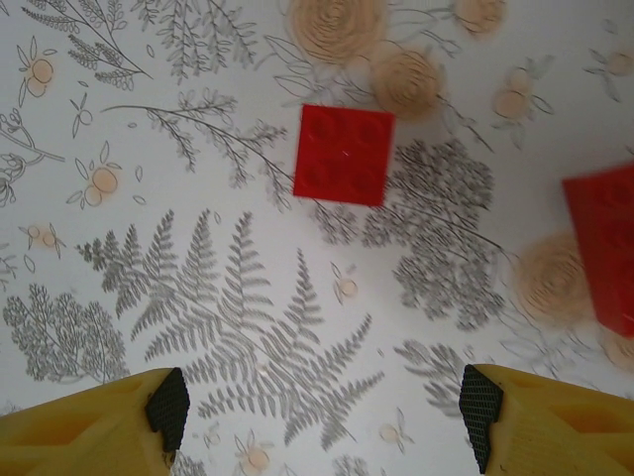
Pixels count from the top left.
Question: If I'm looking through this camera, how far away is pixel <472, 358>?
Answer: About 0.17 metres.

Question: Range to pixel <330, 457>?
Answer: About 0.19 metres.

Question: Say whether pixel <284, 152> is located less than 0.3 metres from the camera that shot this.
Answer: Yes.

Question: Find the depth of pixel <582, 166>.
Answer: About 0.16 metres.

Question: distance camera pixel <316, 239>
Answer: About 0.17 metres.

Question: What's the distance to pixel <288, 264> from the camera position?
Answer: About 0.18 metres.

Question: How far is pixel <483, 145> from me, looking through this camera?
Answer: About 0.16 metres.

